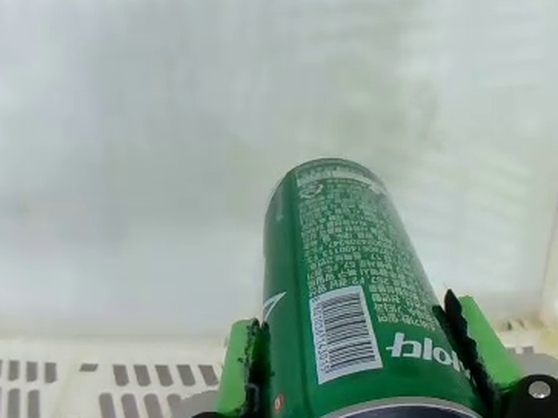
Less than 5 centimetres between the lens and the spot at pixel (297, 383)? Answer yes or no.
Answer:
no
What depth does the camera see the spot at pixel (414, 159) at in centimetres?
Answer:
26.0 centimetres
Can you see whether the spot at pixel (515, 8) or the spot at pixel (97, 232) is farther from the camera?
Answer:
the spot at pixel (97, 232)
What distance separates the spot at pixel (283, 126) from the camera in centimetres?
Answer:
25.3 centimetres
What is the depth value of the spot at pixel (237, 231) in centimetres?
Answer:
27.2 centimetres
